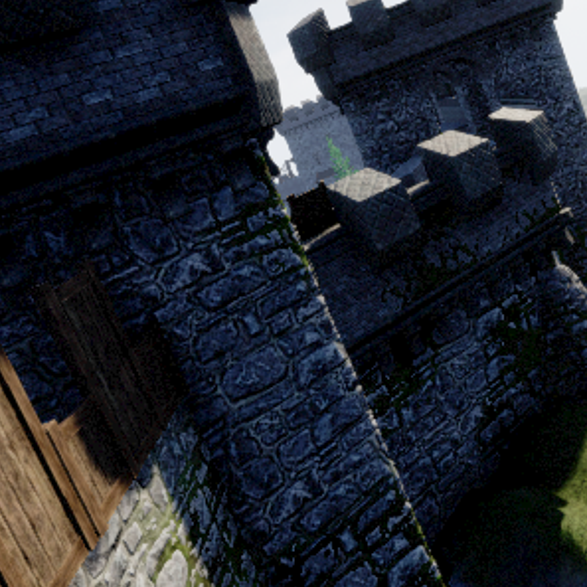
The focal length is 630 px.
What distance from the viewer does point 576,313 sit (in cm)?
1818

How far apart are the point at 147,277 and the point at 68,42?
311 centimetres

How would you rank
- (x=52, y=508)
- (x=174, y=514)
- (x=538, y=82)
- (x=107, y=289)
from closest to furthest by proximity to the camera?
(x=52, y=508)
(x=174, y=514)
(x=107, y=289)
(x=538, y=82)

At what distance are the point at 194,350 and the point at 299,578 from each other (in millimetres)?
3704

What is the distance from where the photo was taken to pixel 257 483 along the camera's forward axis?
32.1 feet

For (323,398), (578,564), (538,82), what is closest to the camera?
(323,398)

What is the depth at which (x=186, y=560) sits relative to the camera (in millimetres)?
7948

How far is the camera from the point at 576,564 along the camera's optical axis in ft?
46.1

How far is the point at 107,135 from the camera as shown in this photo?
8.15m

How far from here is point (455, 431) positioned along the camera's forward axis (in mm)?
17428

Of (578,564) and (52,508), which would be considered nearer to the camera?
(52,508)

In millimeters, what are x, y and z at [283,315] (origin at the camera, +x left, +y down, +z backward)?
(82, 265, -9749)

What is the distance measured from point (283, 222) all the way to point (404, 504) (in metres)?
4.98

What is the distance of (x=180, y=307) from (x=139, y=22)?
3.79 m

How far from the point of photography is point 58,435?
6345mm

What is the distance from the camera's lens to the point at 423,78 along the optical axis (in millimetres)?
25307

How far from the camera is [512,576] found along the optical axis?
15.0m

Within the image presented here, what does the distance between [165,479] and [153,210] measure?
334 centimetres

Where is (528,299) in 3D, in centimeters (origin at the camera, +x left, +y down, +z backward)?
(-702, 20, -1822)

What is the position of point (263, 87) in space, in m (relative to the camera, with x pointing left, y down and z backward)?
(0.41, -2.96, -8.94)

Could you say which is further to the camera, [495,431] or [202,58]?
[495,431]

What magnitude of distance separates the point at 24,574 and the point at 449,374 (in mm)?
13206

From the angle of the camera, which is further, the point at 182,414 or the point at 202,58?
the point at 182,414
